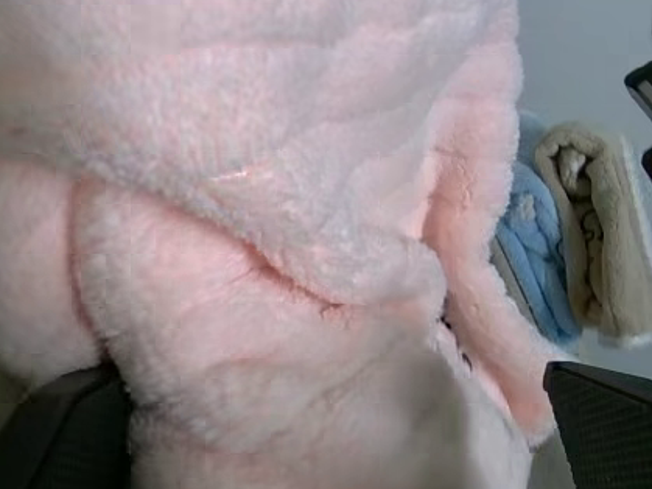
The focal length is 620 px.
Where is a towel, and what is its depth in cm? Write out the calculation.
Location: (585, 165)
Edges: (566, 244), (647, 224)
Span in the image = sqrt((647 - 566)**2 + (244 - 224)**2) = 83 px
Actual span ~ 5.8 cm
Depth = focal length * actual span / span in the image = 620 * 5.8 / 83 = 43.3 cm
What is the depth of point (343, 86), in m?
0.085
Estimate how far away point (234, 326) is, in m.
0.081
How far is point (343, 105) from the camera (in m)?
0.087
